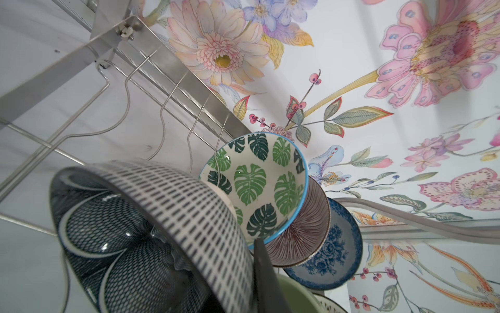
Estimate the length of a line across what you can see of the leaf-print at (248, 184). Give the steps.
True size ≈ 4.1 cm
Edges: (234, 185), (265, 184)
Size in the image = sqrt((265 - 234)^2 + (185 - 184)^2) = 31 px
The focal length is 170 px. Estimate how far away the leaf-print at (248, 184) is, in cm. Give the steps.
Distance = focal length * true size / size in the image = 170 * 4.1 / 31 = 22.5 cm
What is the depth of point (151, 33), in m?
0.18
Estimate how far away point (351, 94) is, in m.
0.27
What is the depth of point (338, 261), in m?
0.25
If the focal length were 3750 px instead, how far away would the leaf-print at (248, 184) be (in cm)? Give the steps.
Distance = focal length * true size / size in the image = 3750 * 4.1 / 31 = 496.0 cm
